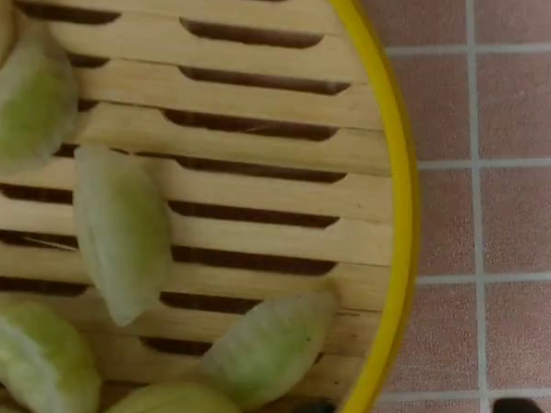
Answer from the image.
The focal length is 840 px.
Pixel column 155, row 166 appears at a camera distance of 0.249 m.
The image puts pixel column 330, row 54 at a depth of 0.244 m.
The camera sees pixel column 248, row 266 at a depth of 0.246 m.
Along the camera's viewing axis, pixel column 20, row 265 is 0.248 m out.
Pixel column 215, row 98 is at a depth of 0.249 m.
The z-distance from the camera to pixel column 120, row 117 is 0.251 m.
